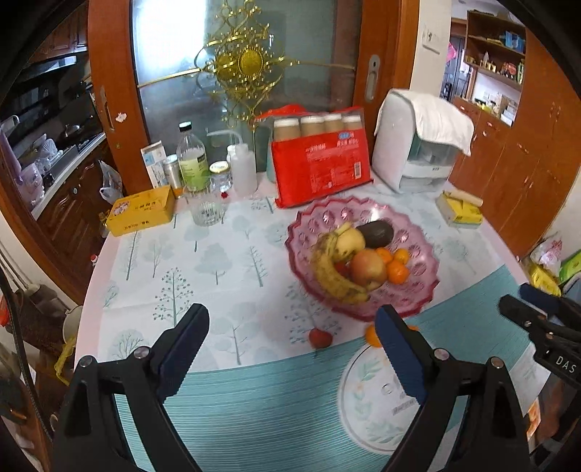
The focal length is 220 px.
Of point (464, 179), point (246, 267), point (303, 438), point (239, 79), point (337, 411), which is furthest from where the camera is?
point (464, 179)

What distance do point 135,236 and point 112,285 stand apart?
5.57 inches

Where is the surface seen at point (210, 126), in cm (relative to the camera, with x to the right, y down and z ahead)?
(-21.7, -33.2, 52.7)

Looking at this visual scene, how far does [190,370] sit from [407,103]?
0.695m

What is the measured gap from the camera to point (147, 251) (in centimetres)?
42.2

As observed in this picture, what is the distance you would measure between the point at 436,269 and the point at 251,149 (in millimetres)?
565

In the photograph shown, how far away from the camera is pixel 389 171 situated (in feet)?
1.862

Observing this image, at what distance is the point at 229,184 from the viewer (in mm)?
558

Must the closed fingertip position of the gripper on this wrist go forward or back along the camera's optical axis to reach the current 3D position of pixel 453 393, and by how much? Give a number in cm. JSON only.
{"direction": "back", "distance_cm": 8.5}

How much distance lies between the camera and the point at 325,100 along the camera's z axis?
21.74 inches

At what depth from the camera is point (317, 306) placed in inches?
14.07

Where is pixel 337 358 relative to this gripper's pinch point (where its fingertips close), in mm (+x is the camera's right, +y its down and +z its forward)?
(72, 132, 168)

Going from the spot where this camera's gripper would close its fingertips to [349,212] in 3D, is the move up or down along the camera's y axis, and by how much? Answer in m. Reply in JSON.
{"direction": "up", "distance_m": 0.106}

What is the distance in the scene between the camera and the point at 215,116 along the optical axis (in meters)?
0.512

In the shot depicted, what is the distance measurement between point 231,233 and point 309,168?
0.725 ft

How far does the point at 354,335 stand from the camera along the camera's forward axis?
1.059 ft

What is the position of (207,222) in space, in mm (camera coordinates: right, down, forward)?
(-181, -54, 470)

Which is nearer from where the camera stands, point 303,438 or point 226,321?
point 303,438

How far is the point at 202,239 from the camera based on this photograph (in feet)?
1.476

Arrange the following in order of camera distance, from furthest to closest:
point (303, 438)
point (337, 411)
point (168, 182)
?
point (168, 182), point (337, 411), point (303, 438)

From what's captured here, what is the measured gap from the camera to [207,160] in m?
0.539

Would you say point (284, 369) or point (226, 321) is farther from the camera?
point (226, 321)

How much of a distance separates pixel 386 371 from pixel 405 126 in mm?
529

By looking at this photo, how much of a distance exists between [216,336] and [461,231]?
653 mm

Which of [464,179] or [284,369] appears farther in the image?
[464,179]

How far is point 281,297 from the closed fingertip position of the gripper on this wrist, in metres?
0.242

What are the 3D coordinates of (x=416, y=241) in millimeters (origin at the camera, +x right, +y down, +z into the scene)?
(249, -10, 388)
